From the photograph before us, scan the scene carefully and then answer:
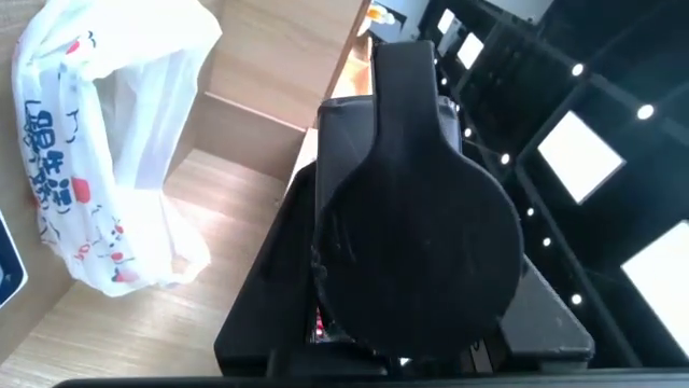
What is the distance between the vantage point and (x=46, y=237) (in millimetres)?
352

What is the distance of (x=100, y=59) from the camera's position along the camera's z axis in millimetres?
279

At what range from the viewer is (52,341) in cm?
37.6

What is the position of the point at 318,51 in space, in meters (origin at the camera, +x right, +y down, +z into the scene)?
(-0.052, -0.279, 0.694)

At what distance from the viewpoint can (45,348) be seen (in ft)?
1.209

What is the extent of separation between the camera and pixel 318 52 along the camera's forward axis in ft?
2.280

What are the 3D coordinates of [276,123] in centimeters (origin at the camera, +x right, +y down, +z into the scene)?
(-14.5, -14.6, 74.7)

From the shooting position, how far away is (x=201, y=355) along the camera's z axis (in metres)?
0.433

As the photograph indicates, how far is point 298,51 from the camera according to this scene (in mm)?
695

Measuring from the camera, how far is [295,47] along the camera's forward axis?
69.3cm

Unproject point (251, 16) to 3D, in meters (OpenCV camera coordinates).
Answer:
(-0.180, -0.339, 0.676)

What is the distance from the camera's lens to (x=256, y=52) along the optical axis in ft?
2.317
